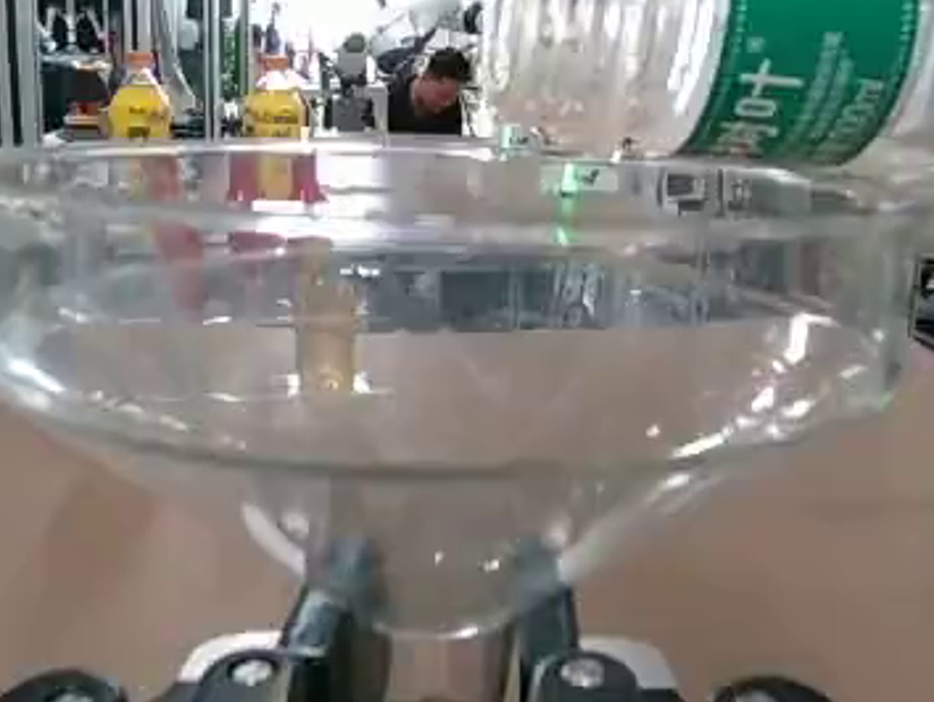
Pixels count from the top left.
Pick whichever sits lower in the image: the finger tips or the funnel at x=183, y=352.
the finger tips

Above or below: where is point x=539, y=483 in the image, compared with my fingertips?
above

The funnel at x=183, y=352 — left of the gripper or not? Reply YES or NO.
YES

